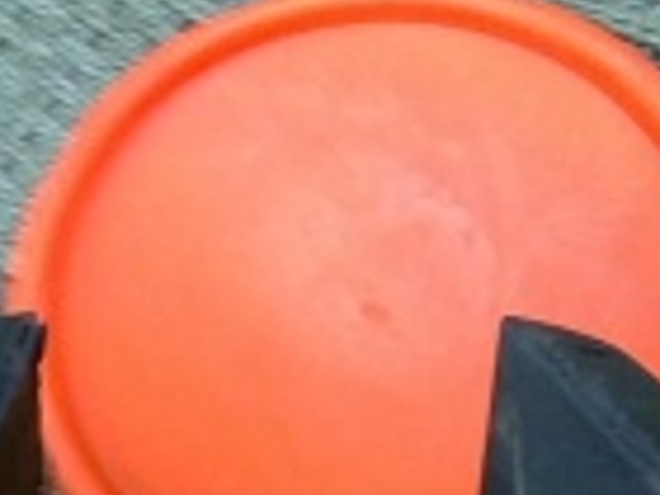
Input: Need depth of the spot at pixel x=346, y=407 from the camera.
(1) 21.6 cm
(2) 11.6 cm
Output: 1
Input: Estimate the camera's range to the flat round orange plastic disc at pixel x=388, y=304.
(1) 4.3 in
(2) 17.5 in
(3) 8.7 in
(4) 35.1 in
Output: 3
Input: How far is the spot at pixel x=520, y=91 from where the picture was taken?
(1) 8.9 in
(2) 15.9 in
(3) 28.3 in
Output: 1
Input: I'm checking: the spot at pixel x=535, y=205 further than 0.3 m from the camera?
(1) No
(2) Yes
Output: 1
